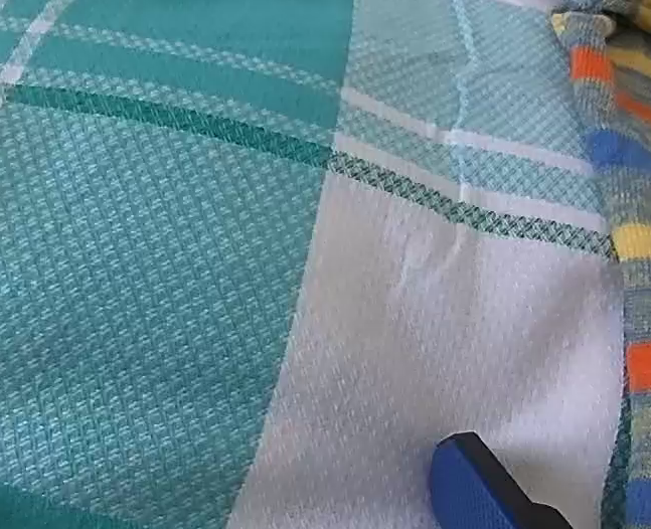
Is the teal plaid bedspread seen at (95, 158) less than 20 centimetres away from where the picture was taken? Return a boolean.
True
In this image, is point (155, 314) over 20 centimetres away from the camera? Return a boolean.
False
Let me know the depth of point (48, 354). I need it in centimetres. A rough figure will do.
9 centimetres.
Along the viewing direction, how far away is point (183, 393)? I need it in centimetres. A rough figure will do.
Close to 9 centimetres.
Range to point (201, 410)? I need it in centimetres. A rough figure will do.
9 centimetres from the camera.
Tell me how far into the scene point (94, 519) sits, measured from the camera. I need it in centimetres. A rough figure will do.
Somewhere near 8 centimetres.
